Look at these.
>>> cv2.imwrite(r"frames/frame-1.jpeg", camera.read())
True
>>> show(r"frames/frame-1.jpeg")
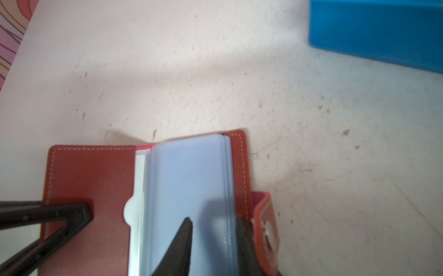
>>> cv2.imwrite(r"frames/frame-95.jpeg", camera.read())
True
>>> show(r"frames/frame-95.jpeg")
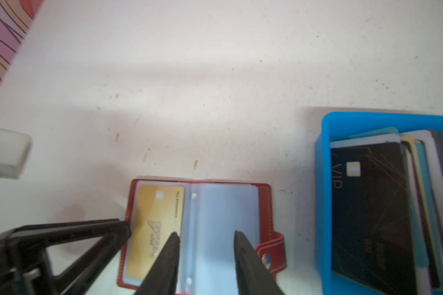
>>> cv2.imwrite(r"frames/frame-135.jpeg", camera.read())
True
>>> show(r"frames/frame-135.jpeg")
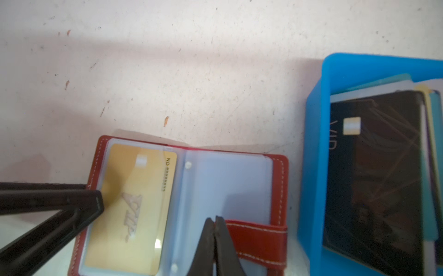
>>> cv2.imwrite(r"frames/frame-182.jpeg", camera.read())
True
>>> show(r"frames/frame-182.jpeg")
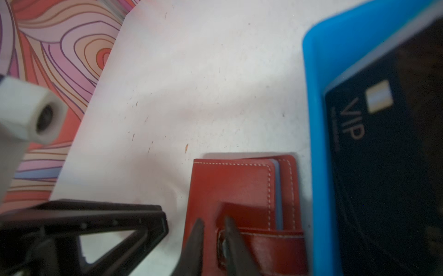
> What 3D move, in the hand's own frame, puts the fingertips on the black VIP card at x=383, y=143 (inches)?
2.8 in to the right, then 2.2 in up, then 0.2 in back
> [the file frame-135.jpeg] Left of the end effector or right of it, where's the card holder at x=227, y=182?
right
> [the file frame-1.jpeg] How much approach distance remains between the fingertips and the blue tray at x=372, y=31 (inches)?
1.2 in
